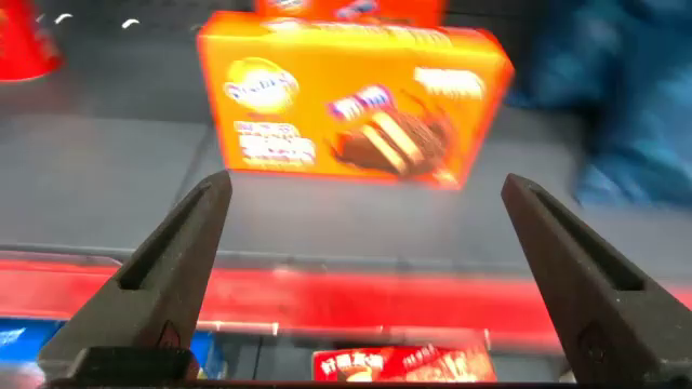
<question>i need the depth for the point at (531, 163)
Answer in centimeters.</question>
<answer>29 centimeters</answer>
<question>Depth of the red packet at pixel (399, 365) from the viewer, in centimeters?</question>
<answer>46 centimeters</answer>
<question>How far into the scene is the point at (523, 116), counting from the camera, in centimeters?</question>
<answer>34 centimeters</answer>
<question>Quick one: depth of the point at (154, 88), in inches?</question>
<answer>13 inches</answer>
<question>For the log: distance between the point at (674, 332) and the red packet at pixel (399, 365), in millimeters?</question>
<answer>445 millimeters</answer>
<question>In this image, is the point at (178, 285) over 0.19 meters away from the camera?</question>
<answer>nope</answer>
